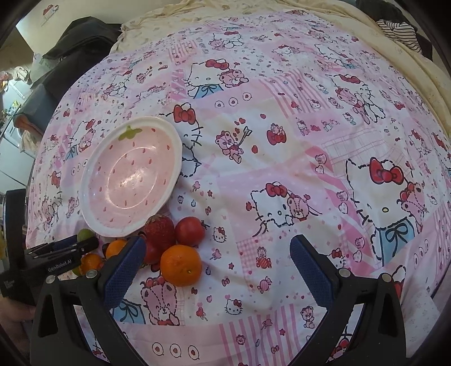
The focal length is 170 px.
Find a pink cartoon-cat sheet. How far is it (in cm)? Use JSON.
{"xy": [282, 174], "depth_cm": 18.8}
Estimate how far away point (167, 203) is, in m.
0.210
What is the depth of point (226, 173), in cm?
20.8
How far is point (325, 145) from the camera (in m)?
0.179
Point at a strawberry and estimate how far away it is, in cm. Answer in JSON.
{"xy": [159, 229], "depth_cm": 16.7}
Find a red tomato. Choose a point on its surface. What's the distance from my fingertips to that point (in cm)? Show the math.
Where the fingertips would meet: at (219, 234), depth: about 12.9 cm
Red tomato: at (190, 230), depth: about 17.4 cm
Forward = object depth - fingertip depth = 17.4 - 12.9 = 4.5 cm
Right of the fingertips: about -3.0 cm
Down from the fingertips: about 0.8 cm
Total distance = sqrt(forward^2 + right^2 + down^2) = sqrt(4.5^2 + (-3.0)^2 + 0.8^2) = 5.5 cm
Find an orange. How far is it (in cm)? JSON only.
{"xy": [181, 265], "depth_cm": 14.6}
